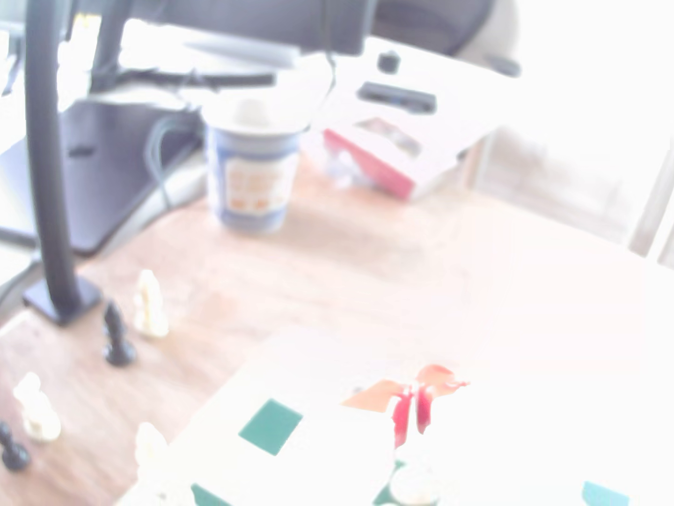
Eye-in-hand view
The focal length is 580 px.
Which is more close to camera, the spot at 323,189 or the spot at 71,109?
Answer:
the spot at 323,189
Guess how far the spot at 406,173 is from the lens. Roughly is fine.
Answer:
20 inches
Could you check which is nearer to the camera, the spot at 277,342 or the spot at 577,51?
Answer:
the spot at 277,342
Work out how far the spot at 518,42 is from the camera's viewpoint. Roughly is fine.
Answer:
59 inches
How much distance lies between the spot at 303,185 and the spot at 71,109, point to point? Roughly is fine.
Answer:
13 inches
